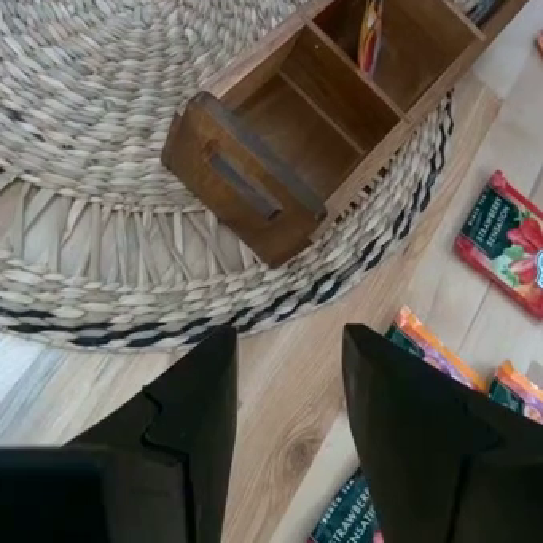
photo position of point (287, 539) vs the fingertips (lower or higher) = lower
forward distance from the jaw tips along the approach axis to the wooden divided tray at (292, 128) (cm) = 17.8
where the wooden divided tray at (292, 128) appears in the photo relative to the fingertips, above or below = above
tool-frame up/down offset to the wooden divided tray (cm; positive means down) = -2.9
